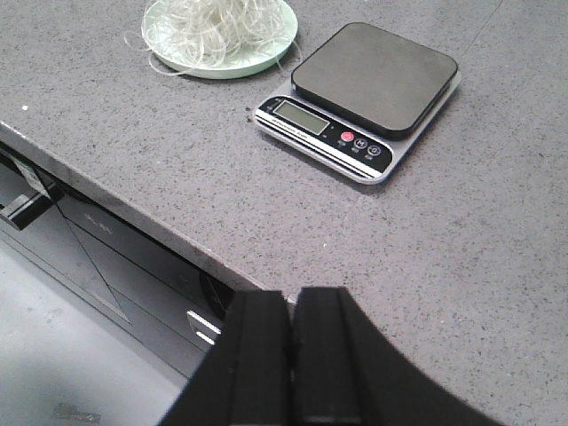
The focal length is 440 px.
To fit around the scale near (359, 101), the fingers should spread 0.142 m.
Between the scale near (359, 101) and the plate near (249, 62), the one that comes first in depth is the scale.
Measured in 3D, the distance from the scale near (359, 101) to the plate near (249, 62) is 0.147 m.
